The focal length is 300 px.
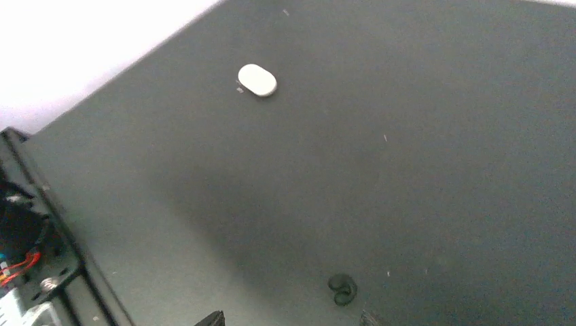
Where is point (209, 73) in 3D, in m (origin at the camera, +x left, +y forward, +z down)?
(0.134, 0.525, -0.163)

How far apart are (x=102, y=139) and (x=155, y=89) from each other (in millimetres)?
125

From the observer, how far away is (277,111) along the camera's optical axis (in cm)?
43.5

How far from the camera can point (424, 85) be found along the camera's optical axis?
0.403 metres

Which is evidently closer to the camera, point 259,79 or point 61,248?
point 61,248

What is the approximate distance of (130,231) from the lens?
368 mm

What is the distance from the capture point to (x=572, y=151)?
31.0 centimetres

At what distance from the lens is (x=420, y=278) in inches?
10.68

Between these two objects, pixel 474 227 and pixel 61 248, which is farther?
pixel 61 248

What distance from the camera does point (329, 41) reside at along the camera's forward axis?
0.505 m

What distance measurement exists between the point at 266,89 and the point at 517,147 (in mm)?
330

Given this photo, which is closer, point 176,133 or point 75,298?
point 75,298

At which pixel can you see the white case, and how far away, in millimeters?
(257,80), 462 millimeters

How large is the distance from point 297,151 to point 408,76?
198 mm

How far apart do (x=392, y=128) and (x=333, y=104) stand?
0.091 meters

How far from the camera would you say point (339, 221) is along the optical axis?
0.319 meters

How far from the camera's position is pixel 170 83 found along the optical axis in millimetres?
531

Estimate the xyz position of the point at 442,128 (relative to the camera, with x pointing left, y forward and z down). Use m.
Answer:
(-0.193, 0.359, -0.043)
